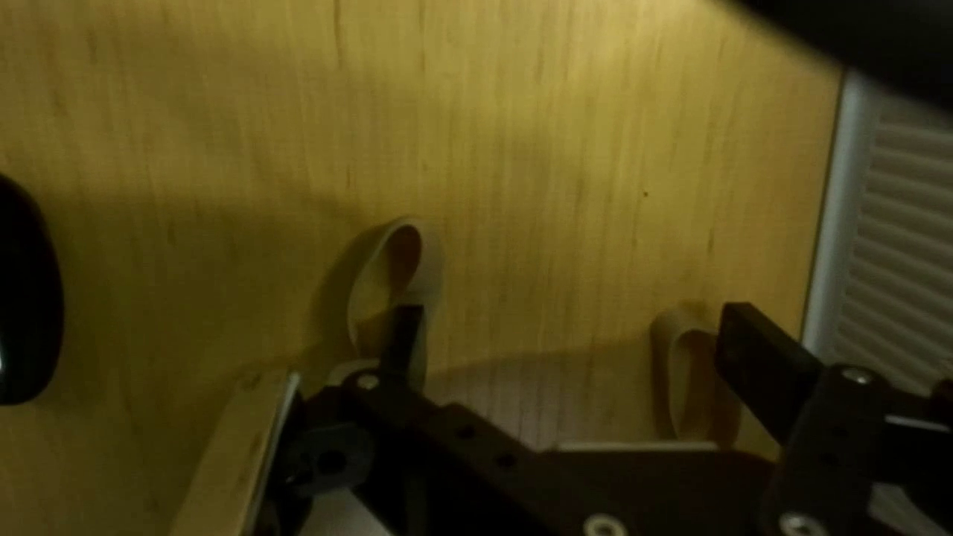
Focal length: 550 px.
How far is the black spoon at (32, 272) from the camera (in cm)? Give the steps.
True size ~ 5.0 cm
Edges: (32, 199), (32, 398)
Size in the image = 398 - 199 = 199 px
Depth = focal length * true size / size in the image = 550 * 5.0 / 199 = 13.8 cm
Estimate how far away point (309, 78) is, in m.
0.13
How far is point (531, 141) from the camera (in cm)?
14.7
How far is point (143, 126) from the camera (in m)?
0.13
